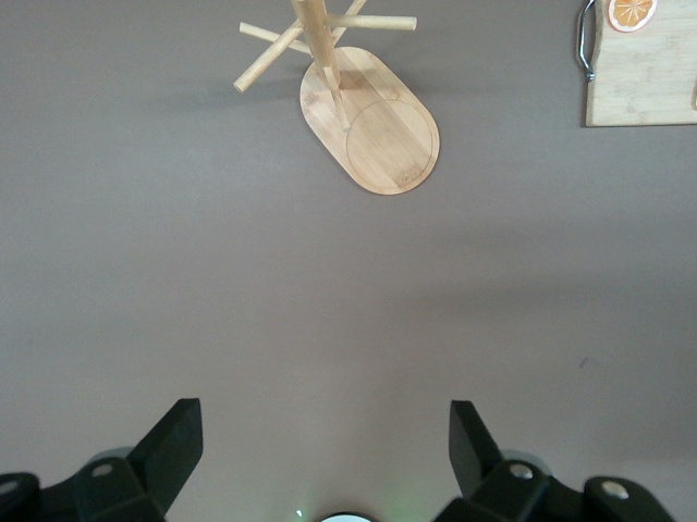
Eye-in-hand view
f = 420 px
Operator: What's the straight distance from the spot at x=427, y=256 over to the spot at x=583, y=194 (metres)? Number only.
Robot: 0.239
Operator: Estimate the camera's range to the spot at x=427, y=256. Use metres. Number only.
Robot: 0.622
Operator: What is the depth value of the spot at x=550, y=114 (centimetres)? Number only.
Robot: 58.3
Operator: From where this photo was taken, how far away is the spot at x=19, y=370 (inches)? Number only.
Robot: 26.2
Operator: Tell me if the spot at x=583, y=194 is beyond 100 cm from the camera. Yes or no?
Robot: no
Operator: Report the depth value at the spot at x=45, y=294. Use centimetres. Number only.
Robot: 64.2
